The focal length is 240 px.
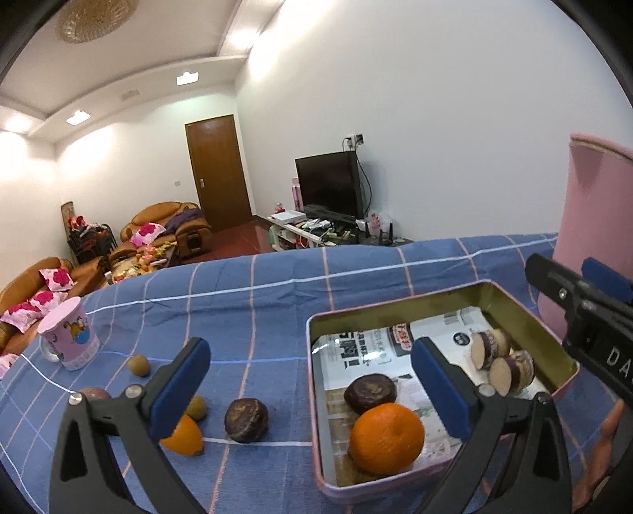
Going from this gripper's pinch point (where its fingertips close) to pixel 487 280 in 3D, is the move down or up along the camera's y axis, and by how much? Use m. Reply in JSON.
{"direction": "up", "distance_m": 0.024}

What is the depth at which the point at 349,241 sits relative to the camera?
4.545 ft

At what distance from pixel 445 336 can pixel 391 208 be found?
4.383 feet

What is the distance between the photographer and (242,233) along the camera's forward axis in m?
3.845

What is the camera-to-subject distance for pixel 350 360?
21.0 cm

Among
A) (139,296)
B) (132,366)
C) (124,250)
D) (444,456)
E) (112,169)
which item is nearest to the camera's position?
(444,456)

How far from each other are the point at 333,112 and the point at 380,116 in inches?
19.85

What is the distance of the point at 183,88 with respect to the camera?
9.500 ft

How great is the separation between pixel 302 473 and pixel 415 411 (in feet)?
0.314

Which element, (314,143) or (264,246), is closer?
(314,143)

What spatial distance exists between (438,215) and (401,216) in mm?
277

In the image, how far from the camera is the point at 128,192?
10.175ft

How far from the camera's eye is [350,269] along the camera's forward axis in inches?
10.71

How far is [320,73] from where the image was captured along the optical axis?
1.464 meters

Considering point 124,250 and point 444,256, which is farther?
point 124,250

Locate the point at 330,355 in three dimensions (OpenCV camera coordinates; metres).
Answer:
(0.020, 0.079, 0.216)

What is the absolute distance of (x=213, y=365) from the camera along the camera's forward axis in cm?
23.0

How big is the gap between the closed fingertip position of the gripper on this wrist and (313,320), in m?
0.079

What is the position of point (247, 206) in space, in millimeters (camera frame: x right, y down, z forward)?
(-1157, -1184, 4316)

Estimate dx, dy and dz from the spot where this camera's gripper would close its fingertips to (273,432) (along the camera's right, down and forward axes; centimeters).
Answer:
(-2.7, 9.0, 2.4)

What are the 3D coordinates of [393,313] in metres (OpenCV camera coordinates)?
(0.081, 0.042, 0.221)

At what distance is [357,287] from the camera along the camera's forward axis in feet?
0.861

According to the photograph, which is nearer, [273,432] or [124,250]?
[273,432]

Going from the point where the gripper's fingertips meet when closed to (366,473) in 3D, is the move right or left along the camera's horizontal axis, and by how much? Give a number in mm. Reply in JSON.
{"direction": "right", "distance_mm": 38}

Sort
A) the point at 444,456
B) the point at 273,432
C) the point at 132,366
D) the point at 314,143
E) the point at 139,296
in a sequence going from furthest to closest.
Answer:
the point at 314,143 → the point at 139,296 → the point at 132,366 → the point at 273,432 → the point at 444,456

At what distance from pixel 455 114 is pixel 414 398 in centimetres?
118.0

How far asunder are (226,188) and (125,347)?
424.3 cm
